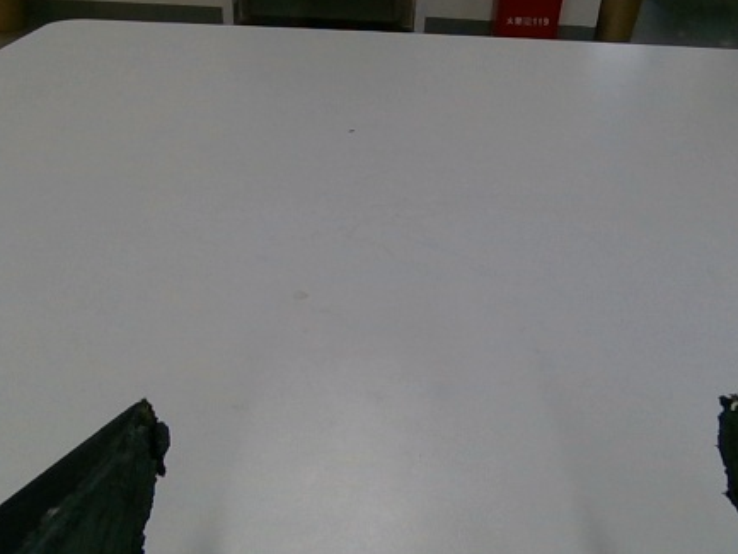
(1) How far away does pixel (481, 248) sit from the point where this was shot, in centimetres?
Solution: 30.7
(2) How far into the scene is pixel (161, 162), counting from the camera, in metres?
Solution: 0.371
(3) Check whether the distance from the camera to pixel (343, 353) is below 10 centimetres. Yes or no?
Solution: No
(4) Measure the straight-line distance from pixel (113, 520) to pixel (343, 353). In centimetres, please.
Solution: 15.6
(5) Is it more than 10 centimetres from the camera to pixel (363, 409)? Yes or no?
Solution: Yes
